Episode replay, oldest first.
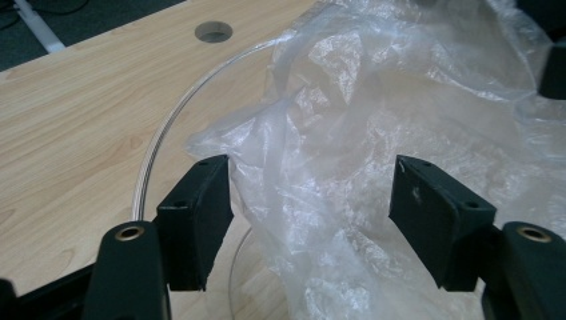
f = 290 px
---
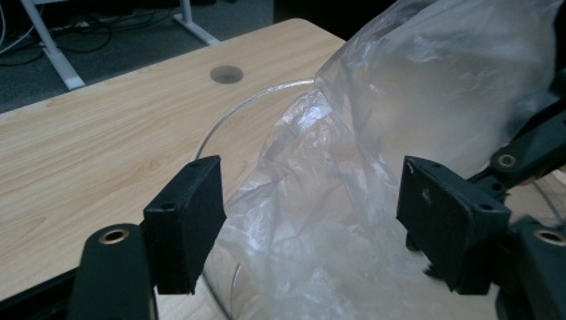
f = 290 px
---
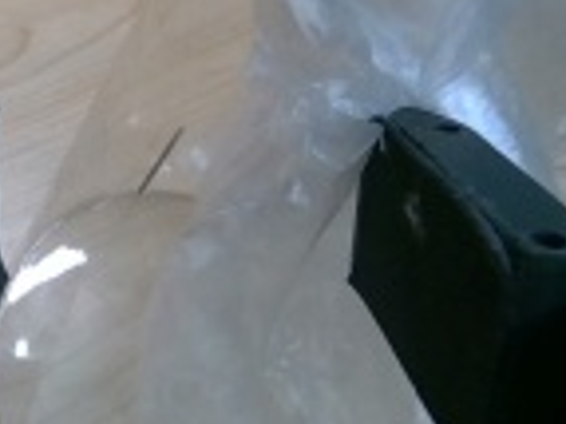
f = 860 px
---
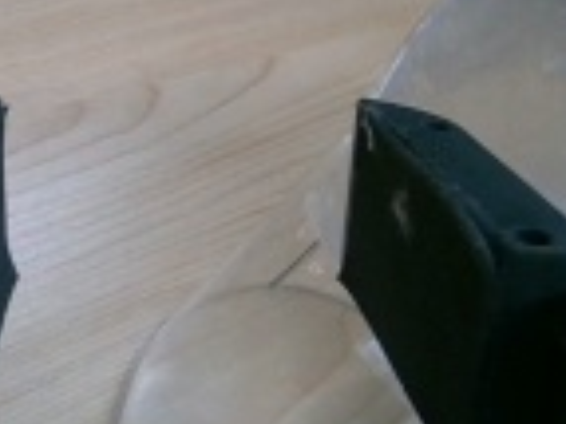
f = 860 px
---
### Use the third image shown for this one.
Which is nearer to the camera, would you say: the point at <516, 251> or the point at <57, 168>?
It's the point at <516, 251>.

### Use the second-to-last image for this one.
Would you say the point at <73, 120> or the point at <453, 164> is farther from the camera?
Farther: the point at <73, 120>

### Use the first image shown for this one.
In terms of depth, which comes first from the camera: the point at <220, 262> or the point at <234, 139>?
The point at <234, 139>, it seems.

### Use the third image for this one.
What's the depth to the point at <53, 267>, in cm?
It's about 25.2 cm away.

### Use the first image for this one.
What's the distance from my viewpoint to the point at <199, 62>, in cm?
35.0 cm, roughly.

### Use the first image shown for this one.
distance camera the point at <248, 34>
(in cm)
Estimated at 38.8 cm.

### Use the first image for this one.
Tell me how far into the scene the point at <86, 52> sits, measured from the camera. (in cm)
Approximately 34.4 cm.

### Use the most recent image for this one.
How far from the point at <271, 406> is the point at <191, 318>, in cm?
About 3.3 cm, straight-line.

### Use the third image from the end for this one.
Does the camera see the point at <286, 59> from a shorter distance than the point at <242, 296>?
Nope

